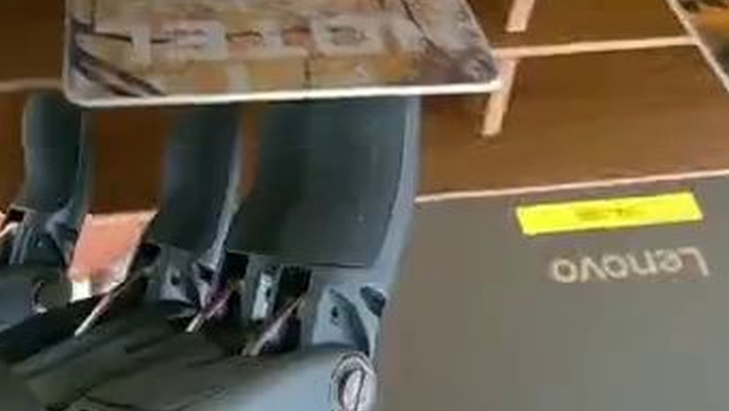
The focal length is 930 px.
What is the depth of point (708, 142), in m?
0.19
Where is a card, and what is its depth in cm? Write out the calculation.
Location: (276, 13)
Edges: (64, 18), (466, 4)
Apparent span = √((466 - 64)² + (18 - 4)²) = 402 px
True span ≈ 5.3 cm
Distance = focal length · true span / apparent span = 930 · 5.3 / 402 = 12.3 cm
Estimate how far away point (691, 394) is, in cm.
32.5
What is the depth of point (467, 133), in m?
0.18
